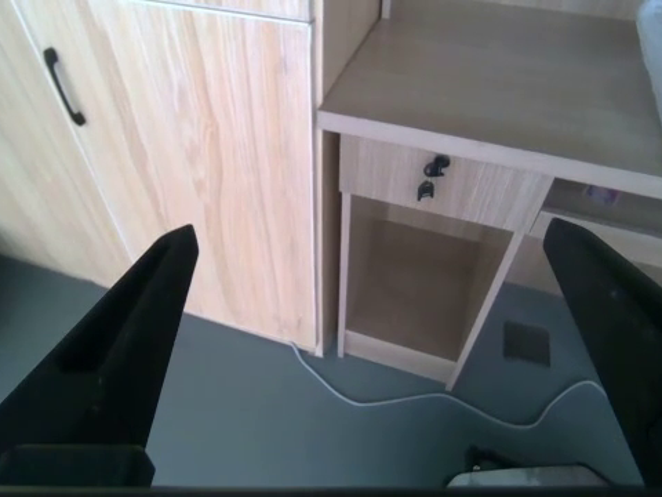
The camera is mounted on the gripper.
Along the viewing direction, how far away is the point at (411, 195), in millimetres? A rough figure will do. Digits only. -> 639
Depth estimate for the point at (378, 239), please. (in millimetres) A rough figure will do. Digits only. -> 1092
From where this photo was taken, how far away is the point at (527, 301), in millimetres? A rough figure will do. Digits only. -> 1165
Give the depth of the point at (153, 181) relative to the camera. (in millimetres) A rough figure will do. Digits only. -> 765
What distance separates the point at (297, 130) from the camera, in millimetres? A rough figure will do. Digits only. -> 606
